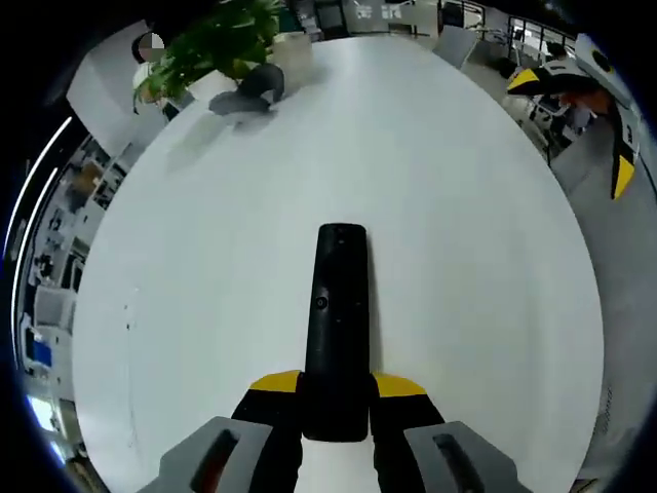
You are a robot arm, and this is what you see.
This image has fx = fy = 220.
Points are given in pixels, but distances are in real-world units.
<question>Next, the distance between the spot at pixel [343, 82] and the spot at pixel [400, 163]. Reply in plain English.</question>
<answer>The spot at pixel [343, 82] and the spot at pixel [400, 163] sit about 0.293 m from each other.</answer>
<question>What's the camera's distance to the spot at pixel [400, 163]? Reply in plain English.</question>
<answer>Relative to the camera, the spot at pixel [400, 163] sits at a depth of 0.206 m.</answer>
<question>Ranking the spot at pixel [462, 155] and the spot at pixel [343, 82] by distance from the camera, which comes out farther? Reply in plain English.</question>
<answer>Of the spot at pixel [462, 155] and the spot at pixel [343, 82], the camera is farther from the spot at pixel [343, 82].</answer>
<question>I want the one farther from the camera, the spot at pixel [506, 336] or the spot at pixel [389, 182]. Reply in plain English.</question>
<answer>Between the spot at pixel [506, 336] and the spot at pixel [389, 182], the greater distance from the camera belongs to the spot at pixel [389, 182].</answer>
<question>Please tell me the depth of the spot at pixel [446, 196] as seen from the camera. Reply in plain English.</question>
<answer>The spot at pixel [446, 196] lies at roughly 0.181 m from the camera.</answer>
